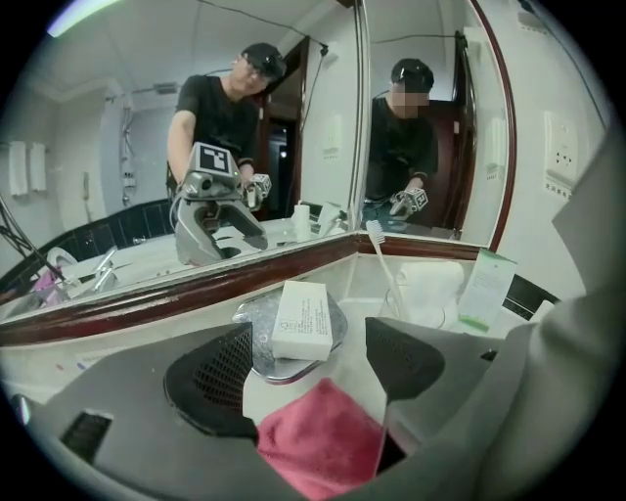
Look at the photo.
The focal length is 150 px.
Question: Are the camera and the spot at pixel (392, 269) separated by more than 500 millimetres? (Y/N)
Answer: N

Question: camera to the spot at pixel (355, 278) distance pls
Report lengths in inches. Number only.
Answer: 9.8

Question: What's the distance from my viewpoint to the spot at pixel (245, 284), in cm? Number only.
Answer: 13.2

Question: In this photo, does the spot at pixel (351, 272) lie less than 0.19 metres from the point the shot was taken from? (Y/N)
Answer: N

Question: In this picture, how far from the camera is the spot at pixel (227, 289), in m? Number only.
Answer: 0.123

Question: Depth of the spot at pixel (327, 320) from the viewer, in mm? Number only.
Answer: 108

